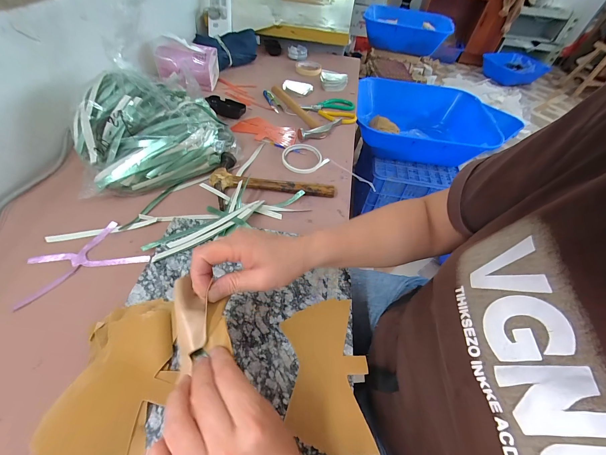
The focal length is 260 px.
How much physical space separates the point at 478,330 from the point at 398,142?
96.3cm

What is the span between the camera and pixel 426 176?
1.122 metres

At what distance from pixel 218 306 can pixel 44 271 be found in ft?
1.010

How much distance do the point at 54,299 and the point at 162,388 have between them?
203 mm

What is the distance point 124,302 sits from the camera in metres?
0.343

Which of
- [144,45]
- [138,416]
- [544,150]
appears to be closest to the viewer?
[544,150]

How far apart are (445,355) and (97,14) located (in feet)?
2.879

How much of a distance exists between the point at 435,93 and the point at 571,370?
4.924 feet

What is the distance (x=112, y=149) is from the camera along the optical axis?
436 millimetres

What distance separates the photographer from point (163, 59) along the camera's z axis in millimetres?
692

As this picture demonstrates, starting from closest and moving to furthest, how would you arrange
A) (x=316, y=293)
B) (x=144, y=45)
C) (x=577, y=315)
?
(x=577, y=315) < (x=316, y=293) < (x=144, y=45)

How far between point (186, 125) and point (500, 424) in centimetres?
54.3

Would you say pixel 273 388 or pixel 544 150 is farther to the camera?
pixel 273 388

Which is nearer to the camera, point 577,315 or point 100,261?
point 577,315

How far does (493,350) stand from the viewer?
200mm

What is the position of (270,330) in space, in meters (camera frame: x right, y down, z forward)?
(-0.043, 0.133, 0.338)

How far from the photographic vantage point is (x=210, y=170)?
519 millimetres

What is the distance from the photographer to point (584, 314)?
0.168m

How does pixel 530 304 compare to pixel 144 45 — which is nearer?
pixel 530 304

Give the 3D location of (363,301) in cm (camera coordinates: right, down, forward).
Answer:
(11.7, 14.3, 50.5)

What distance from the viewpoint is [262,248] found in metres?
0.259

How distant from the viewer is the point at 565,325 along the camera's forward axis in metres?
0.174

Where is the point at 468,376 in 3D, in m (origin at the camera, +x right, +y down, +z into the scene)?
(0.132, 0.118, 0.207)
